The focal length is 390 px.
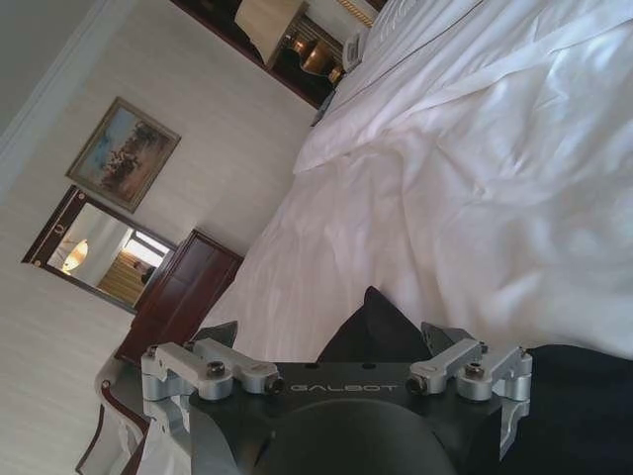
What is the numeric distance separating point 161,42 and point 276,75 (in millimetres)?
1027

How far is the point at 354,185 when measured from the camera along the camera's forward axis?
0.849 metres

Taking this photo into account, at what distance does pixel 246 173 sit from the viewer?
362.9 cm

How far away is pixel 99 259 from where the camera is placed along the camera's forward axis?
332.5 cm

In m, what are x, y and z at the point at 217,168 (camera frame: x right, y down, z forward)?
(-0.877, -0.655, 3.557)

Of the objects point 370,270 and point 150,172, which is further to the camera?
point 150,172

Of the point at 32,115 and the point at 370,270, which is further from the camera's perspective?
the point at 32,115

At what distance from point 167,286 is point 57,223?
1097 millimetres

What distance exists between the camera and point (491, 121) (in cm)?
50.1

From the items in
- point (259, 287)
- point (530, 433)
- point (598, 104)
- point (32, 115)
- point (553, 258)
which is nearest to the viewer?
point (530, 433)

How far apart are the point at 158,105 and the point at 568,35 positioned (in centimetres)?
352.3

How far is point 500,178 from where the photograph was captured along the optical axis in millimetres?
417

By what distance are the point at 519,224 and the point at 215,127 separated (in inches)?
137.90

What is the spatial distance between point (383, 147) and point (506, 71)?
0.358 meters

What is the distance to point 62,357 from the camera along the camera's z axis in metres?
3.318

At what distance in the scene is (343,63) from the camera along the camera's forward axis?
2.252 metres

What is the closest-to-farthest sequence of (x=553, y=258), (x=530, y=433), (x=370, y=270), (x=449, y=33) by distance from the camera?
1. (x=530, y=433)
2. (x=553, y=258)
3. (x=370, y=270)
4. (x=449, y=33)

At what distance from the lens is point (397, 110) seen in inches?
32.29

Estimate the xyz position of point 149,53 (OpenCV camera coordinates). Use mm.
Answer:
(-1415, -1618, 3341)

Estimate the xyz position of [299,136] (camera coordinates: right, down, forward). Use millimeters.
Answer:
(-129, -998, 3723)

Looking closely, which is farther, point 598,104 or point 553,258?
point 598,104

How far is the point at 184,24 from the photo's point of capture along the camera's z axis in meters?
3.394

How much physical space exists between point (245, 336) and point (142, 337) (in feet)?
8.065
